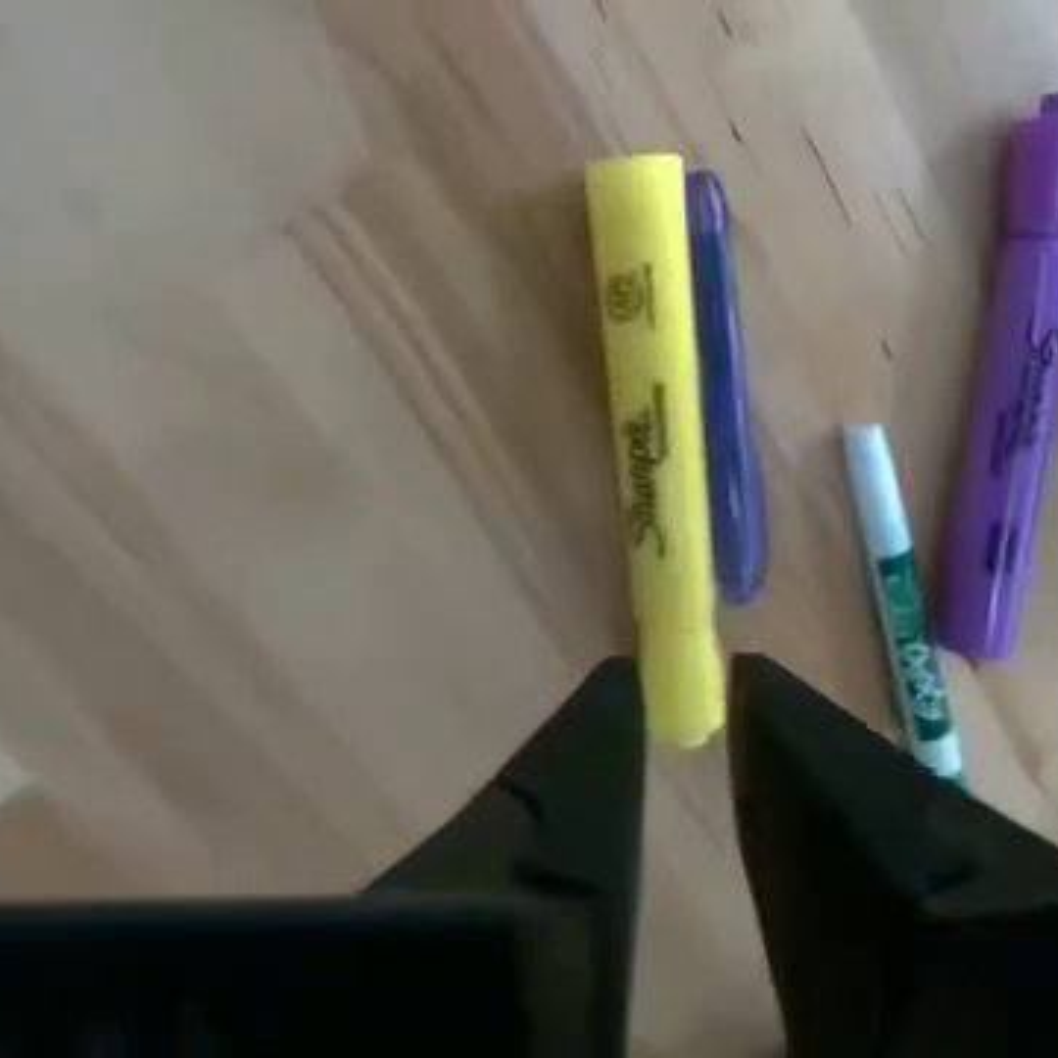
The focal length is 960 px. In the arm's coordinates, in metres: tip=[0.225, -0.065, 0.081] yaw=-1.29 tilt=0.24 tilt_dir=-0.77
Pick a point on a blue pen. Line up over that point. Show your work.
Blue pen: at (724, 383)
Spot straight below the gripper: (557, 511)
Offset right in the image ≈ 0.035 m
Offset up in the image ≈ 0.026 m
Image right, in the arm's axes = (cos(yaw), sin(yaw)) = (cos(-1.29), sin(-1.29)) = (0.277, -0.961)
Image up, in the arm's axes = (-sin(yaw), cos(yaw)) = (0.961, 0.277)
Move = offset right × image right + offset up × image up = 0.035 × (0.277, -0.961) + 0.026 × (0.961, 0.277) = (0.035, -0.026) m
Goal = tip + move = (0.225, -0.065) + (0.035, -0.026) = (0.260, -0.091) m
Distance to move = √(0.035² + (-0.026)²) = 0.044 m
Lined up before moving (within 0.02 m)? 0.044 ≥ 0.02, so no
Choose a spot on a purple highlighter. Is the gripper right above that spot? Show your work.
Purple highlighter: at (1021, 383)
Spot straight below the gripper: (557, 511)
Offset right in the image ≈ 0.101 m
Offset up in the image ≈ 0.026 m
Image right, in the arm's axes = (cos(yaw), sin(yaw)) = (cos(-1.29), sin(-1.29)) = (0.277, -0.961)
Image up, in the arm's axes = (-sin(yaw), cos(yaw)) = (0.961, 0.277)
Move = offset right × image right + offset up × image up = 0.101 × (0.277, -0.961) + 0.026 × (0.961, 0.277) = (0.053, -0.090) m
Goal = tip + move = (0.225, -0.065) + (0.053, -0.090) = (0.278, -0.155) m
Distance to move = √(0.053² + (-0.090)²) = 0.104 m
Lined up (within 0.02 m)? 0.104 ≥ 0.02, so no
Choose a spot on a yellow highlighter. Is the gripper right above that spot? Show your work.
Yellow highlighter: at (645, 442)
Spot straight below the gripper: (557, 511)
Offset right in the image ≈ 0.016 m
Offset up in the image ≈ 0.016 m
Image right, in the arm's axes = (cos(yaw), sin(yaw)) = (cos(-1.29), sin(-1.29)) = (0.277, -0.961)
Image up, in the arm's axes = (-sin(yaw), cos(yaw)) = (0.961, 0.277)
Move = offset right × image right + offset up × image up = 0.016 × (0.277, -0.961) + 0.016 × (0.961, 0.277) = (0.020, -0.011) m
Goal = tip + move = (0.225, -0.065) + (0.020, -0.011) = (0.245, -0.076) m
Distance to move = √(0.020² + (-0.011)²) = 0.023 m
Lined up (within 0.02 m)? 0.023 ≥ 0.02, so no
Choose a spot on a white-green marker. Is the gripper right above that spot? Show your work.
White-green marker: at (903, 603)
Spot straight below the gripper: (557, 511)
Offset right in the image ≈ 0.080 m
Offset up in the image ≈ -0.025 m
Image right, in the arm's axes = (cos(yaw), sin(yaw)) = (cos(-1.29), sin(-1.29)) = (0.277, -0.961)
Image up, in the arm's axes = (-sin(yaw), cos(yaw)) = (0.961, 0.277)
Move = offset right × image right + offset up × image up = 0.080 × (0.277, -0.961) + (-0.025) × (0.961, 0.277) = (-0.002, -0.084) m
Goal = tip + move = (0.225, -0.065) + (-0.002, -0.084) = (0.223, -0.149) m
Distance to move = √((-0.002)² + (-0.084)²) = 0.084 m
Lined up (within 0.02 m)? 0.084 ≥ 0.02, so no
